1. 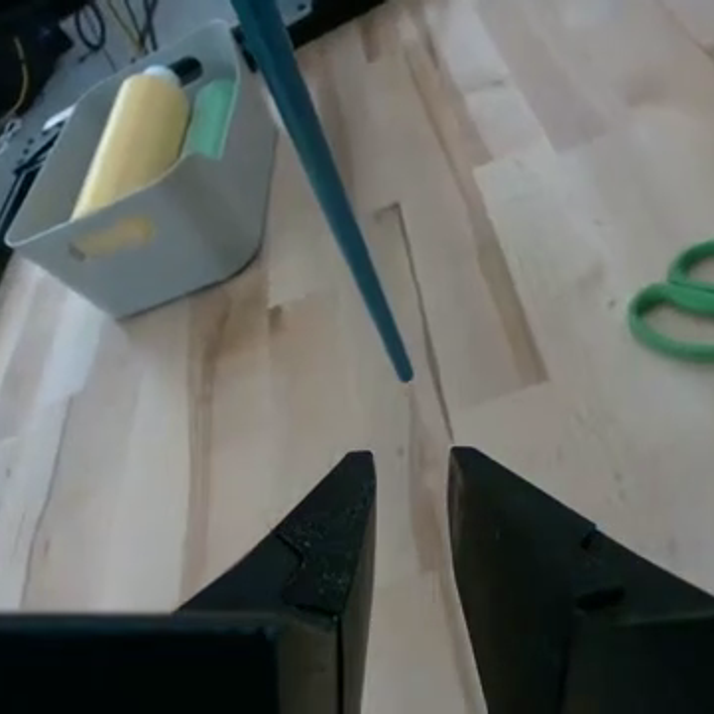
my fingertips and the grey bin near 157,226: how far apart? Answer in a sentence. Distance is 11.6 inches.
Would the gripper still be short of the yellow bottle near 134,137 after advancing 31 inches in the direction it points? No.
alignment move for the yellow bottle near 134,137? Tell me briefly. 5.8 inches to the left and 2.0 inches up.
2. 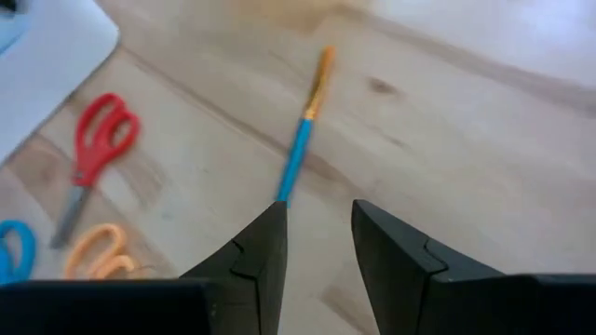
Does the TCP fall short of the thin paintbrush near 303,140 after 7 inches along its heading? No.
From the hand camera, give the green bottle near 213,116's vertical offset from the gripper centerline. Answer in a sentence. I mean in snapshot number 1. Move 2.6 inches up.
